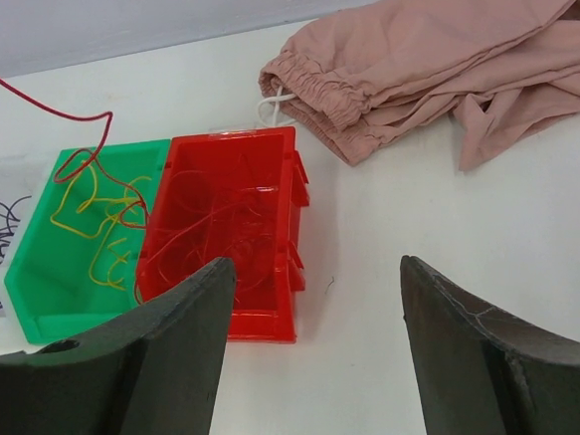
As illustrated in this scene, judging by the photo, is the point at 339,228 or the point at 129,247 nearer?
the point at 339,228

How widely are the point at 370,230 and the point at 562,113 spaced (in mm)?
221

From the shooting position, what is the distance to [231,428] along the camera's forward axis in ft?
1.11

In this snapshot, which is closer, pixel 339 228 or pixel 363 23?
pixel 339 228

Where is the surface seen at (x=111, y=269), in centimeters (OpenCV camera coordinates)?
(-17.8, 5.2, 44.3)

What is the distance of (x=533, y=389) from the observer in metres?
0.06

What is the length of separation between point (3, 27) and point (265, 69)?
1.408 ft

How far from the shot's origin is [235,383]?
0.36 meters

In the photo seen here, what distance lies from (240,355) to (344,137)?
0.765 feet

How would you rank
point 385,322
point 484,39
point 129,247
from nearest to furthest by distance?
point 385,322 → point 484,39 → point 129,247

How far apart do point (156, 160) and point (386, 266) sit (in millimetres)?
230

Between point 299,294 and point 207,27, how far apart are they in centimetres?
44.2

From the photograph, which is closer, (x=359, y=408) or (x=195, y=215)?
(x=359, y=408)

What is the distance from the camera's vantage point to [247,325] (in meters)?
0.34

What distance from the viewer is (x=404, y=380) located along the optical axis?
0.33m

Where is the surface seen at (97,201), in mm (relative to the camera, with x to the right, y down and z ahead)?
(-195, -16, 451)

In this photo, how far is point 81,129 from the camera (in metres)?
0.58

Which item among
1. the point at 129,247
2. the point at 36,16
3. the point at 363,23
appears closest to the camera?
the point at 129,247

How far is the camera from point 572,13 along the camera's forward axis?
1.426ft

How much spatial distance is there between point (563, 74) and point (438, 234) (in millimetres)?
211

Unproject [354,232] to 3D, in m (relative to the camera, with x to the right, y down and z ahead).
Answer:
(0.061, 0.014, 0.401)

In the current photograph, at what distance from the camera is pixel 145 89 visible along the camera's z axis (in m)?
0.59

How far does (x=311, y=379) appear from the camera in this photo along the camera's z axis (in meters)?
0.34
